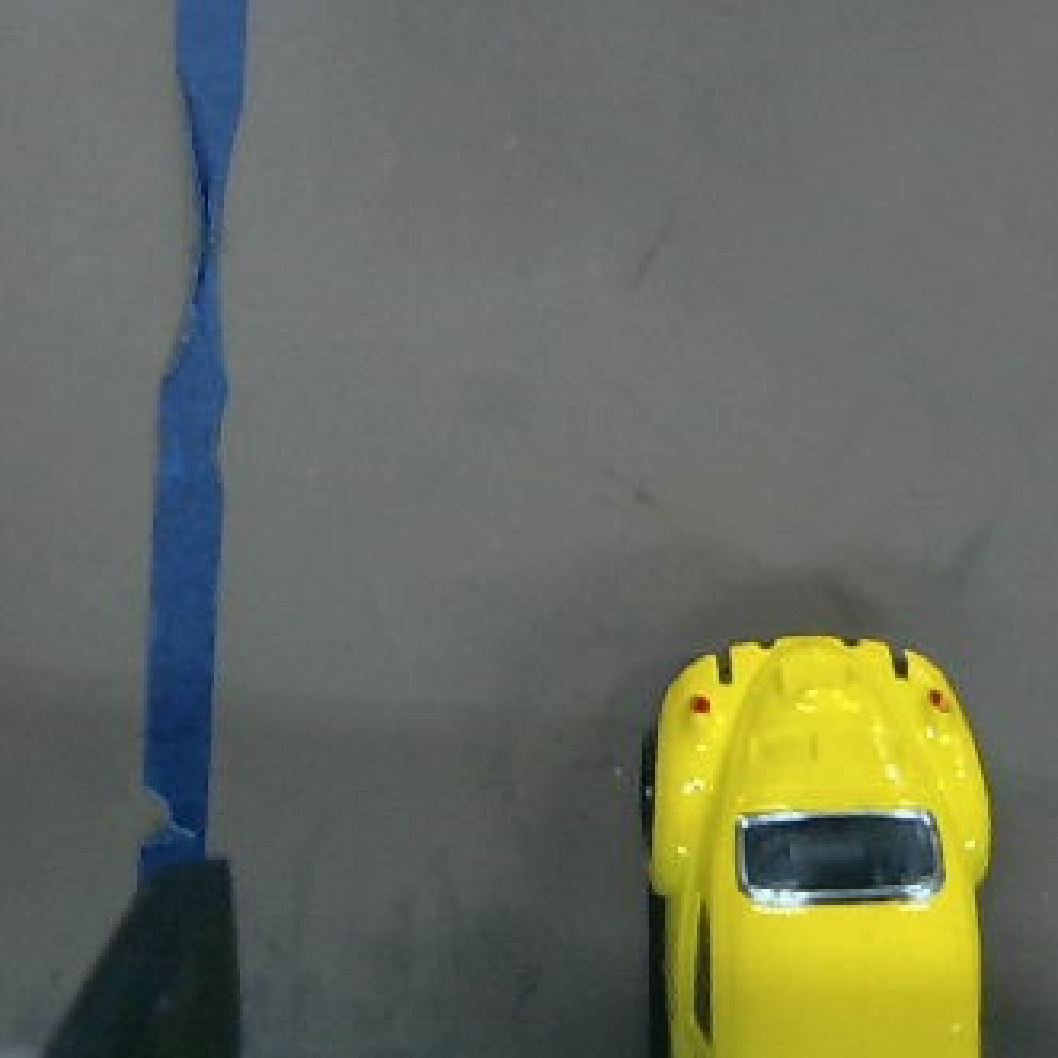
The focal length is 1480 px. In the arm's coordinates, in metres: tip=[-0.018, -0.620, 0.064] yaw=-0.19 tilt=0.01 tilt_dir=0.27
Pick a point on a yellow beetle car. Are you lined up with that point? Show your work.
Yellow beetle car: pixel (813, 794)
Spot straight below the gripper: (656, 760)
Gap right in the image ~ 0.020 m
Gap up in the image ~ -0.002 m
Image right, in the arm's axes = (cos(yaw), sin(yaw)) = (cos(-0.19), sin(-0.19)) = (0.982, -0.189)
Image up, in the arm's axes = (-sin(yaw), cos(yaw)) = (0.189, 0.982)
Move = gap right * image right + gap up * image up = 0.020 * (0.982, -0.189) + (-0.002) * (0.189, 0.982) = (0.019, -0.006) m
Target = tip + move = (-0.018, -0.620) + (0.019, -0.006) = (0.001, -0.626) m
Distance to move = sqrt(0.019**2 + (-0.006)**2) = 0.01992 m
Lined up (within 0.02 m)? 0.01992 < 0.02, so yes
